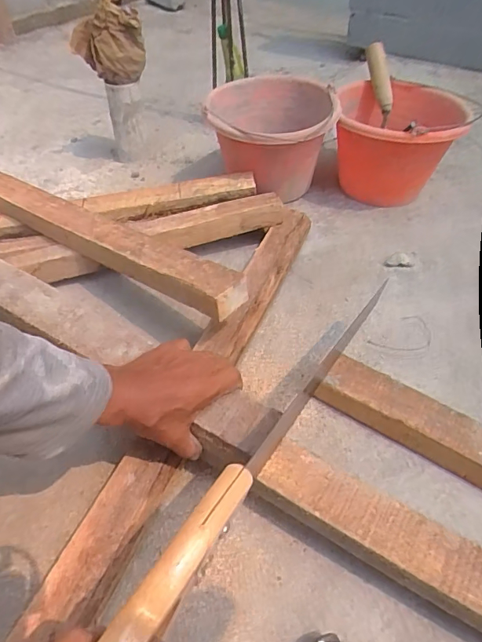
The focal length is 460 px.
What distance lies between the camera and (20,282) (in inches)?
22.27

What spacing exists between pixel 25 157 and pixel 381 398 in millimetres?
1037

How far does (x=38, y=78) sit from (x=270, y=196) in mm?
1216

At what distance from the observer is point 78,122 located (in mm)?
1291

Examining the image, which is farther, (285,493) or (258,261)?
(258,261)

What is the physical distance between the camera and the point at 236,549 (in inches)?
18.60

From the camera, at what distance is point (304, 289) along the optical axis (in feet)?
2.467

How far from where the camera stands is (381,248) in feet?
2.668

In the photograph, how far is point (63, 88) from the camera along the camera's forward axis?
57.02 inches

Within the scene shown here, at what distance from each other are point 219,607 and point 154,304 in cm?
41.7

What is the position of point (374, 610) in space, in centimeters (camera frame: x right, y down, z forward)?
(12.7, 27.4, 44.0)

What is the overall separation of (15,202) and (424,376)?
691 mm

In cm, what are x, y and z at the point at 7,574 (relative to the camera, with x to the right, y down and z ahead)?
(-22.9, 24.8, 45.6)

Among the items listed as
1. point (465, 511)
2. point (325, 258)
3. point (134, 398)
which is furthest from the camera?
point (325, 258)

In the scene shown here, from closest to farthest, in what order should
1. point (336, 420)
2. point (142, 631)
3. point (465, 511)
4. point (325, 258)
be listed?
point (142, 631) → point (465, 511) → point (336, 420) → point (325, 258)

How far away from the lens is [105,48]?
950mm

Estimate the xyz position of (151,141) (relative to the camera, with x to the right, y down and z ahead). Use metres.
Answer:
(-0.217, -0.433, 1.121)

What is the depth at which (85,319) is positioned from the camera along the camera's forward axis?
53.1 centimetres

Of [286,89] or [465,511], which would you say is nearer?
[465,511]

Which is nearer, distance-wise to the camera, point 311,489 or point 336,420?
point 311,489

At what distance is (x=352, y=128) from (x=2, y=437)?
73.1 centimetres

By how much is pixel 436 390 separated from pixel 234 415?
0.310 m

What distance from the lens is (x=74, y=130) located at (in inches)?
49.53
